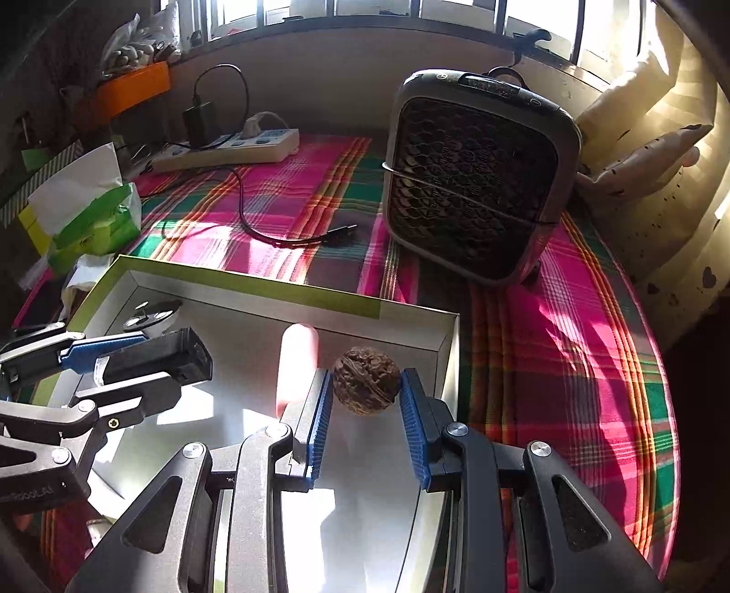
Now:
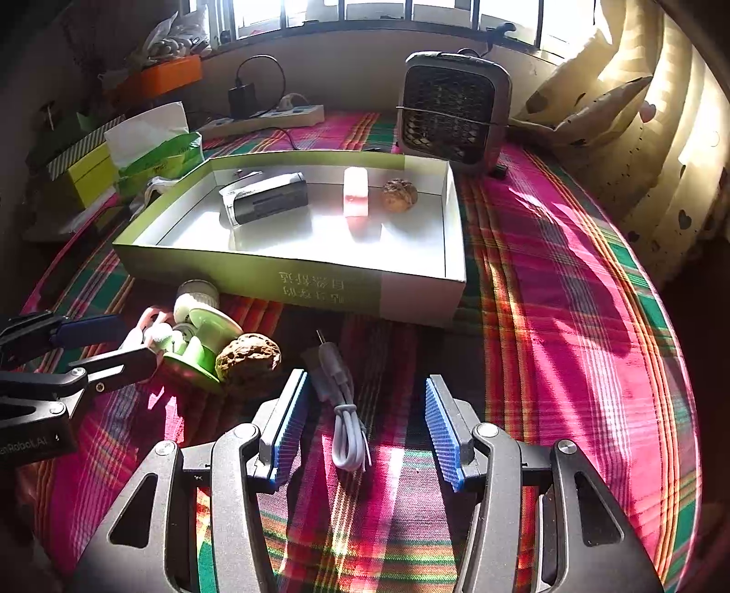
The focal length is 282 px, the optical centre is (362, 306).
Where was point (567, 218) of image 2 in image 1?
[606, 356]
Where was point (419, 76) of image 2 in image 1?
[423, 117]
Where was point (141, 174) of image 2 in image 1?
[69, 248]
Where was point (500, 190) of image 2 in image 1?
[527, 314]
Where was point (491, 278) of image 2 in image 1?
hidden
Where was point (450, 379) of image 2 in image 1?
out of view
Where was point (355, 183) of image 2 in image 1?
[287, 371]
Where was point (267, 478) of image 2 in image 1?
on the gripper
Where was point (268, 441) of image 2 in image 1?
on the gripper
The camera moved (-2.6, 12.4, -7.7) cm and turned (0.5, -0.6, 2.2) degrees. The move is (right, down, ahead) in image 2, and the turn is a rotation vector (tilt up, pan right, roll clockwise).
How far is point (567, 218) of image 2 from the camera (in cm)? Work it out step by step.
In image 1: (606, 356)
Lens distortion: too large to triangulate
Depth ≈ 22.7 cm
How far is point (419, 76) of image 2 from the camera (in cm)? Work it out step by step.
In image 1: (423, 117)
Lens distortion: too large to triangulate
Depth ≈ 20.7 cm
